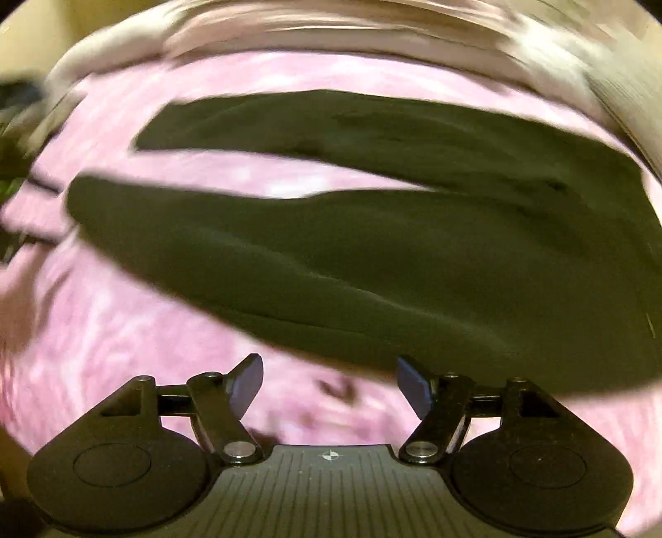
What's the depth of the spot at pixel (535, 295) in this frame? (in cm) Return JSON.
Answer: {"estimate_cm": 23.4}
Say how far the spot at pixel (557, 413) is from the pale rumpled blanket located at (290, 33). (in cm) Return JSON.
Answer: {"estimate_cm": 68.7}
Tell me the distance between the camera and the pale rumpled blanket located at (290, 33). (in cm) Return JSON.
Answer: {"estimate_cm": 45.6}
